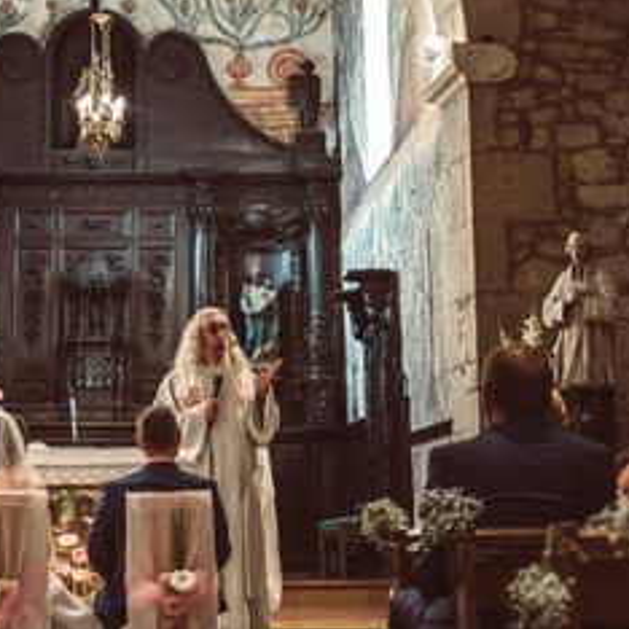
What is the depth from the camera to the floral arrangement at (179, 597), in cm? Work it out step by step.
Edges: (179, 568), (179, 619)
Physical span across the view ≈ 21.0 cm
Span in pixels = 619 - 568 = 51 px
Focal length ≈ 1790 px
Depth = focal length × physical span / span in pixels = 1790 × 21.0 / 51 = 737.1 cm
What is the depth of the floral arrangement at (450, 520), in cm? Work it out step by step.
Edges: (412, 523), (481, 523)
Physical span across the view ≈ 18.7 cm
Span in pixels = 481 - 412 = 69 px
Depth = focal length × physical span / span in pixels = 1790 × 18.7 / 69 = 485.1 cm
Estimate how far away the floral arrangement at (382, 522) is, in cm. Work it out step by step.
Edges: (358, 523), (411, 523)
Physical span across the view ≈ 16.9 cm
Span in pixels = 411 - 358 = 53 px
Depth = focal length × physical span / span in pixels = 1790 × 16.9 / 53 = 570.8 cm
